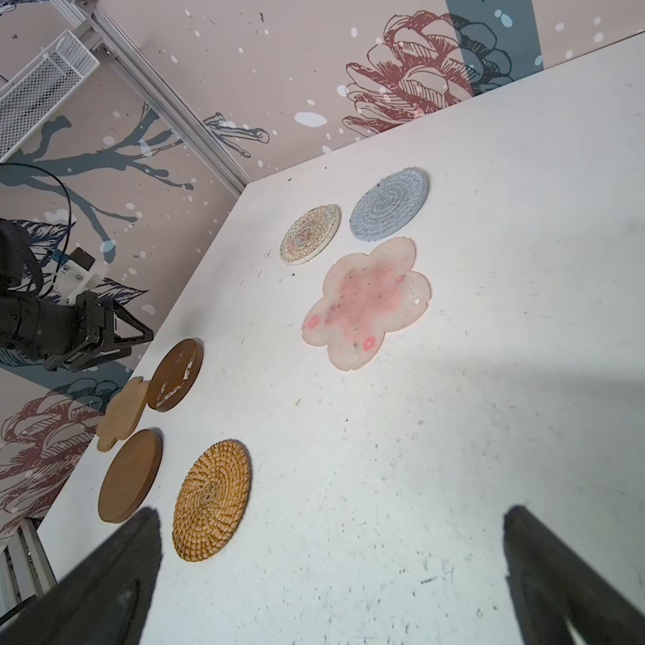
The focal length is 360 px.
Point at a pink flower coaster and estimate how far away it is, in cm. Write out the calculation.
Position in the image: (374, 299)
Endpoints: (313, 345), (415, 258)
Size in the image = sqrt((415 - 313)^2 + (345 - 258)^2) = 134 px
Physical size ≈ 13.9 cm
Distance from the camera = focal length * physical size / size in the image = 360 * 13.9 / 134 = 37.3 cm
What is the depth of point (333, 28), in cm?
51.8
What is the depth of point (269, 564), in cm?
29.5
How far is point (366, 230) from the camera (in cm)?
44.8
